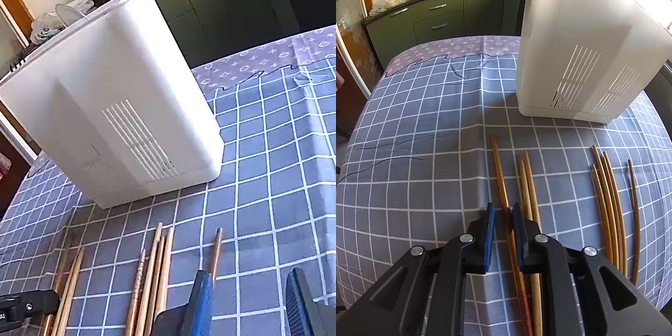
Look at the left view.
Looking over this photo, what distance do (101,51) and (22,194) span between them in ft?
1.167

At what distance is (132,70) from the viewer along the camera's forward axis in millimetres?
214

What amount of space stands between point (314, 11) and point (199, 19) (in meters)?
0.632

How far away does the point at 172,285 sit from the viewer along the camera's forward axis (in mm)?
222

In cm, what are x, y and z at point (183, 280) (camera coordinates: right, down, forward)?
(0.9, 7.5, 22.0)

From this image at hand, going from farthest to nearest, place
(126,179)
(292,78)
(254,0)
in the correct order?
(254,0) > (292,78) > (126,179)

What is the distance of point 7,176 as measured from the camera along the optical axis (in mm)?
1393

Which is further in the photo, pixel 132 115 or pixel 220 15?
pixel 220 15

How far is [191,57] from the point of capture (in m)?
1.800

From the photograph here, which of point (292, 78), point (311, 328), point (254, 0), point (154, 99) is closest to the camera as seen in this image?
point (311, 328)

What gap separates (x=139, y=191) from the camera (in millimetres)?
301

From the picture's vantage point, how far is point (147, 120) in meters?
0.242

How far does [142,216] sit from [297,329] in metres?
0.218

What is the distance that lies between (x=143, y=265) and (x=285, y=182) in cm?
12.1

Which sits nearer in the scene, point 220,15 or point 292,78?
point 292,78

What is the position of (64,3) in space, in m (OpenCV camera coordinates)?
(-0.721, -1.065, 1.971)

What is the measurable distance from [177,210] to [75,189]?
0.170m

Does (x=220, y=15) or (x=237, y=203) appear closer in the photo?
(x=237, y=203)

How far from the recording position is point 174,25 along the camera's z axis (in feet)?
5.531

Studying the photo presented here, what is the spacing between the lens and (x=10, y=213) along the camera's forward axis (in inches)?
18.51

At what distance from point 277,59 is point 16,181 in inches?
51.87

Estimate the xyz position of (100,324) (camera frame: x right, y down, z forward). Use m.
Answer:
(-0.055, 0.112, 0.231)

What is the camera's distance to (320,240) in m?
0.184
